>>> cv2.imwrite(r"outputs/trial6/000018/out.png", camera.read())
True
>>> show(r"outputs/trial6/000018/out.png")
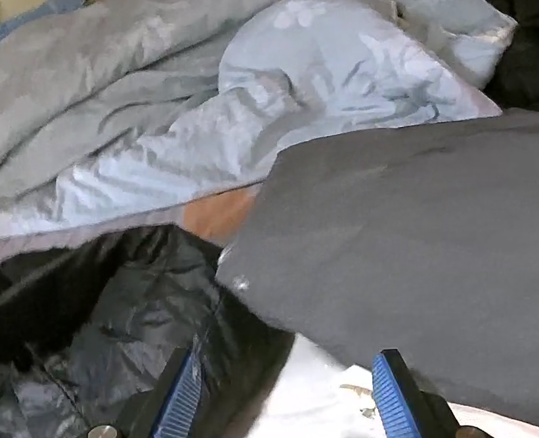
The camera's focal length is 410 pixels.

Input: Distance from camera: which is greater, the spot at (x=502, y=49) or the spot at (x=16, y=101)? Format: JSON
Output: {"result": "spot at (x=16, y=101)"}
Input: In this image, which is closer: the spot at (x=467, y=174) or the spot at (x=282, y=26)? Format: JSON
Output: {"result": "spot at (x=467, y=174)"}
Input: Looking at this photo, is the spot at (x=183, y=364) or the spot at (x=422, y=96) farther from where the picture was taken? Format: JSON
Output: {"result": "spot at (x=422, y=96)"}
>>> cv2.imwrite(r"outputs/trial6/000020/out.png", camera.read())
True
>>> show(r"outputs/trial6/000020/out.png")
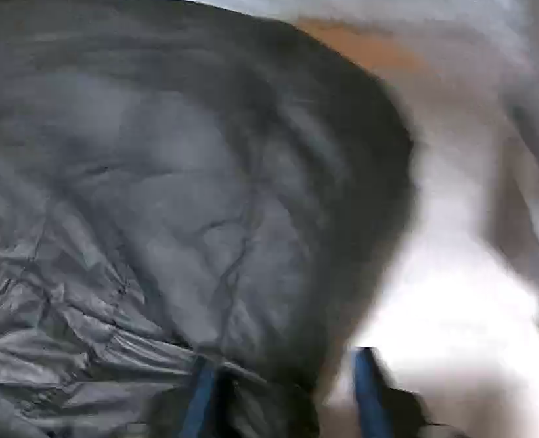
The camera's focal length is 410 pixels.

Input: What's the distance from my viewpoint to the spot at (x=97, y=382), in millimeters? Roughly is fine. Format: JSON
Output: {"result_mm": 119}
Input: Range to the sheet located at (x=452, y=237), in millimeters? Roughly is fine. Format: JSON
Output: {"result_mm": 179}
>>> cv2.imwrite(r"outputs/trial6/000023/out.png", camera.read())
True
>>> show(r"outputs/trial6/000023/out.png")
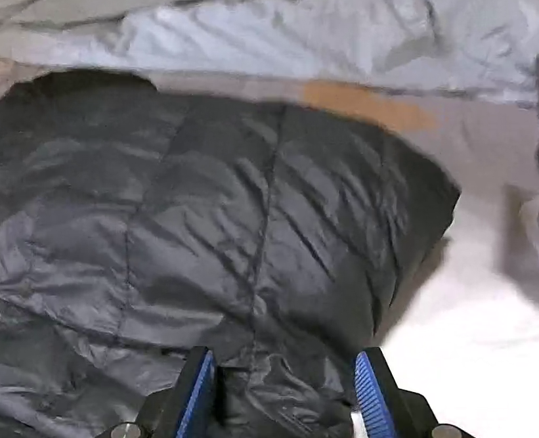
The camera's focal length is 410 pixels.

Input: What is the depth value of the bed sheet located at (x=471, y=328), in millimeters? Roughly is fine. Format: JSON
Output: {"result_mm": 179}
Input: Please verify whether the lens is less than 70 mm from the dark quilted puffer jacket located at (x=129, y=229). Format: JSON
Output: {"result": false}
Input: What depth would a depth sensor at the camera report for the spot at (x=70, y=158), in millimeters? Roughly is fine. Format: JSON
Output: {"result_mm": 173}
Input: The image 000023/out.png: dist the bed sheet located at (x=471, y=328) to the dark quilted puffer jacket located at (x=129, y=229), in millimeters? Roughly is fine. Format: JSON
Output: {"result_mm": 164}
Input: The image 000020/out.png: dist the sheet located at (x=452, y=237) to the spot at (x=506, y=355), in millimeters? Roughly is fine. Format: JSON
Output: {"result_mm": 63}
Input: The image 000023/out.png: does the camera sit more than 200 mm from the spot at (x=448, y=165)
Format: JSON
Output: {"result": true}
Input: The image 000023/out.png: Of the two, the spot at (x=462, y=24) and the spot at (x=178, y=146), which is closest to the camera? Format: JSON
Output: {"result": "spot at (x=178, y=146)"}
